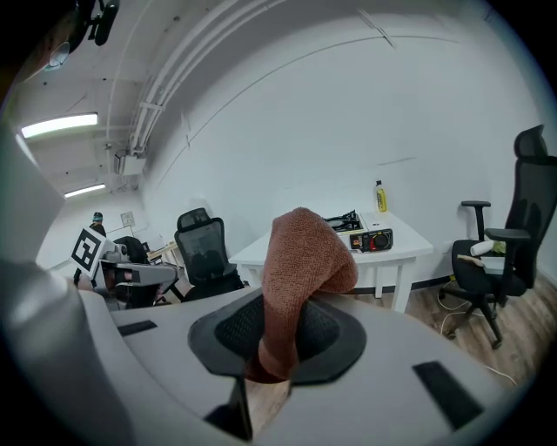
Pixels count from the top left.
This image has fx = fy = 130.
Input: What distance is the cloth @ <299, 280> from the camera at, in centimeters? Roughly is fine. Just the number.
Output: 8
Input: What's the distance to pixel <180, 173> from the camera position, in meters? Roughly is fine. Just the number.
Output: 1.76
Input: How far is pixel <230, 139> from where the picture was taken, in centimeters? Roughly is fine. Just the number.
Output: 119
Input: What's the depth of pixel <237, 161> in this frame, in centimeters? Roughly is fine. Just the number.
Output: 122
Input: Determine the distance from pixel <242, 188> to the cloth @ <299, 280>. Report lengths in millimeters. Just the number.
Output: 1325
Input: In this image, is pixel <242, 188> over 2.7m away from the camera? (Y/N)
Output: N.
